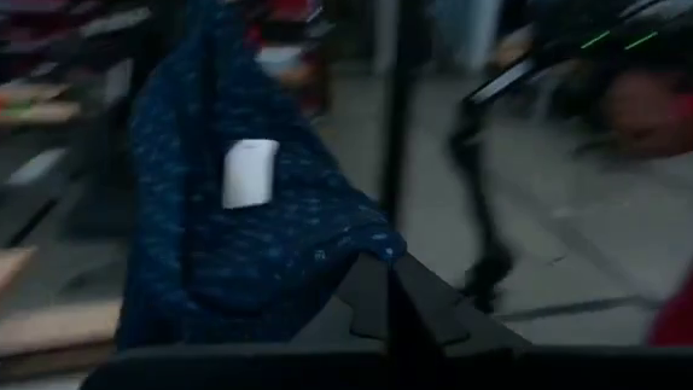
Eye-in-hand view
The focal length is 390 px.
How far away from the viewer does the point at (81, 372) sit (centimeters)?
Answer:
71.1 centimeters.
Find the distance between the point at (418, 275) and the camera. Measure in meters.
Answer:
0.086 meters.
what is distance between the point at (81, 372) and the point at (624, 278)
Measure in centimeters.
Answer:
262.6 centimeters.
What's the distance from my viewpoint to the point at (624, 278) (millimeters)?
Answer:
2232 millimeters.
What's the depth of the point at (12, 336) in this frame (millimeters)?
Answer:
769 millimeters.
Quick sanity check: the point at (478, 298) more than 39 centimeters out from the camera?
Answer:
Yes.
